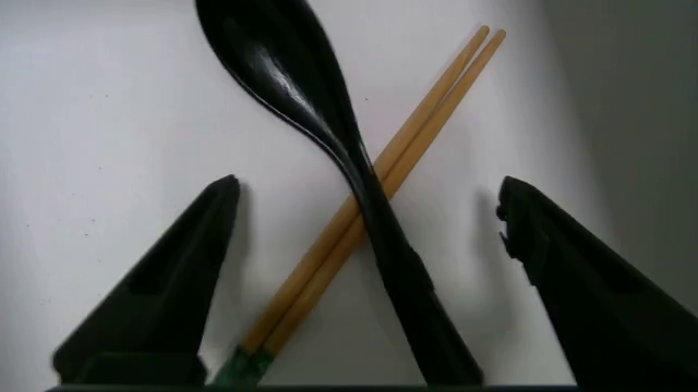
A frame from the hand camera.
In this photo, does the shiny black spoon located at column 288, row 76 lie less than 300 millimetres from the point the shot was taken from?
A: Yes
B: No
A: Yes
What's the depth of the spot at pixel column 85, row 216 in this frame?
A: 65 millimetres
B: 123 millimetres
B: 123 millimetres
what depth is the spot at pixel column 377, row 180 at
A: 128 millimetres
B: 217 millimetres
A: 128 millimetres
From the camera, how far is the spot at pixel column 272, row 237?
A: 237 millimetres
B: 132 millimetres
B: 132 millimetres
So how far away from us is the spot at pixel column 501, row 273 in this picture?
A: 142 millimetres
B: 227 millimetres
A: 142 millimetres
